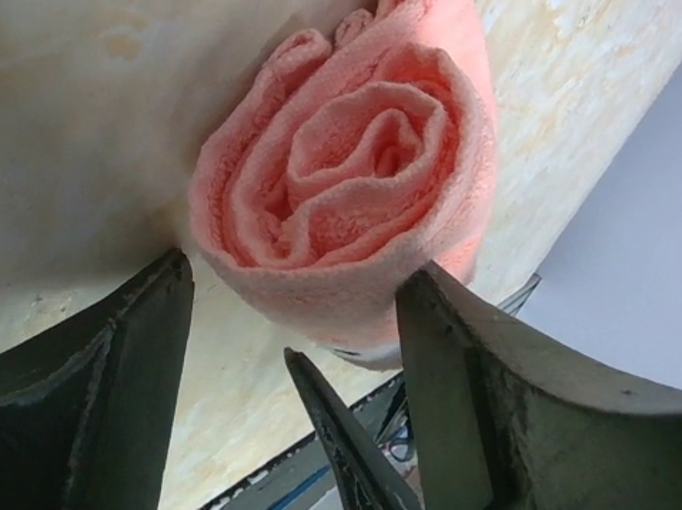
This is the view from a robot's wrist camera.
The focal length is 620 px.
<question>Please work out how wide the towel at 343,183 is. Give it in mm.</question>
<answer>Approx. 61 mm</answer>
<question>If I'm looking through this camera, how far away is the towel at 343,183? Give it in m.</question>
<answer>Approx. 0.126 m</answer>
